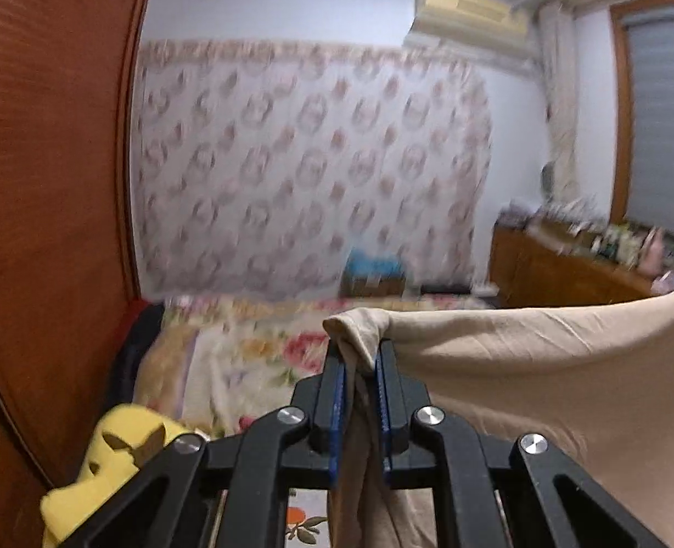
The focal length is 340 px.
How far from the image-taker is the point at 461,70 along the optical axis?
1813 mm

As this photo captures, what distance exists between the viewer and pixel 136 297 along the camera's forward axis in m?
1.04

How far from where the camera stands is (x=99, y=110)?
2.227ft

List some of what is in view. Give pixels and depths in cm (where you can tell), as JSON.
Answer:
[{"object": "beige cloth", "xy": [573, 392]}, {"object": "yellow toy", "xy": [107, 464], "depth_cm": 32.1}]

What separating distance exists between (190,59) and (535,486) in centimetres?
218.6

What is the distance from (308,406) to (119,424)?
1.635ft

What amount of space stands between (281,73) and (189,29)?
2.266 ft

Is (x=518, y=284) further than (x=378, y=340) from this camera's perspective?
Yes

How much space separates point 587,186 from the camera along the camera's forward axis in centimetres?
170.6

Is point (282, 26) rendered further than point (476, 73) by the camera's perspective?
No

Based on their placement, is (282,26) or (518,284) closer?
(282,26)

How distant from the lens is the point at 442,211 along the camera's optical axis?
2088mm

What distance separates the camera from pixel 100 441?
1.219 feet

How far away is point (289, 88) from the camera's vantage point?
173.2 centimetres

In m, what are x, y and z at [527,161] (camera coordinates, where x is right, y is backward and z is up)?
(1.394, -2.101, 0.828)

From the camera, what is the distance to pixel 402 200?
2052 millimetres

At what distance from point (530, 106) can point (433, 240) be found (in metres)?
1.29

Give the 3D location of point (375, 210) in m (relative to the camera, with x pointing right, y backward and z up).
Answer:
(0.233, -2.053, 0.391)
